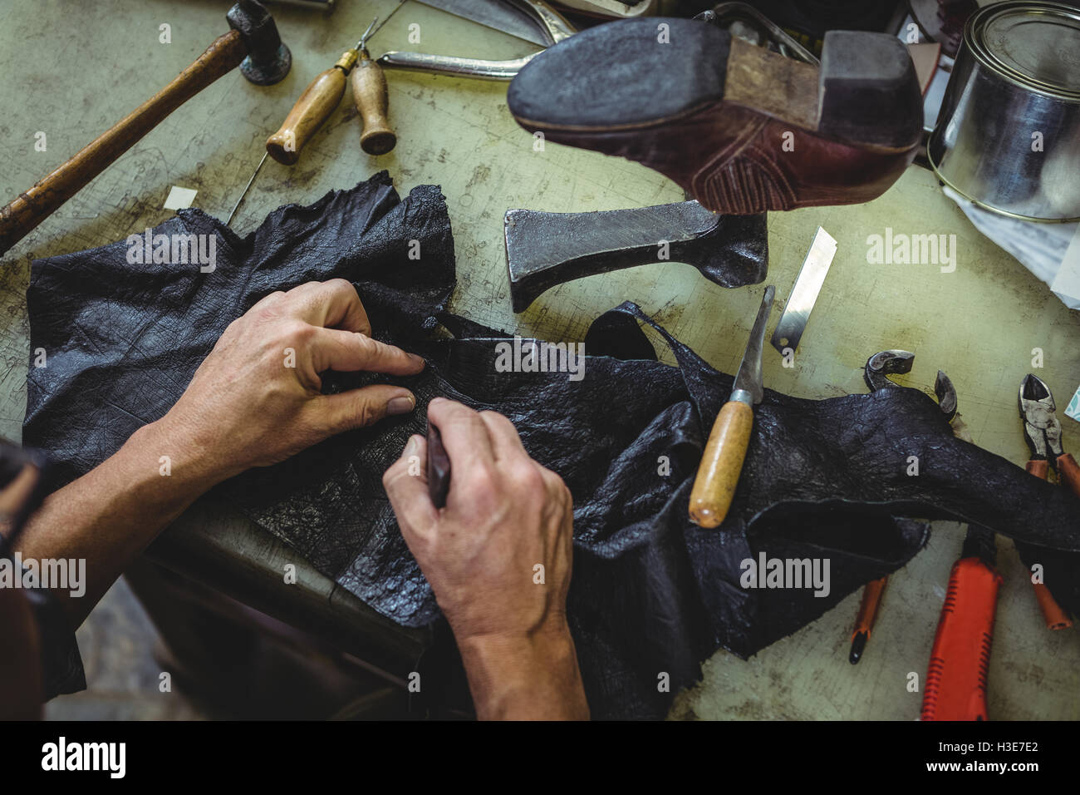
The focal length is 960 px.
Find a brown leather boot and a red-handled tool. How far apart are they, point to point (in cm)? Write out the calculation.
Brown leather boot: pixel (730, 111), depth ≈ 61.4 cm
Red-handled tool: pixel (1041, 467), depth ≈ 76.7 cm
Offset across the image ≈ 36.6 cm
Depth offset = 76.7 - 61.4 = 15.3 cm
Distance = sqrt(offset across the image^2 + depth offset^2) = sqrt(36.6^2 + 15.3^2) = 39.7 cm
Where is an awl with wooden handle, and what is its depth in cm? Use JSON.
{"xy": [731, 432], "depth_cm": 69.5}
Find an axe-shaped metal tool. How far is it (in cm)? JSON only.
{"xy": [630, 244], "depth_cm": 80.8}
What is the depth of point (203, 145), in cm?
97.1
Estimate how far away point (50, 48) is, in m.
1.026
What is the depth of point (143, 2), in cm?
105.6
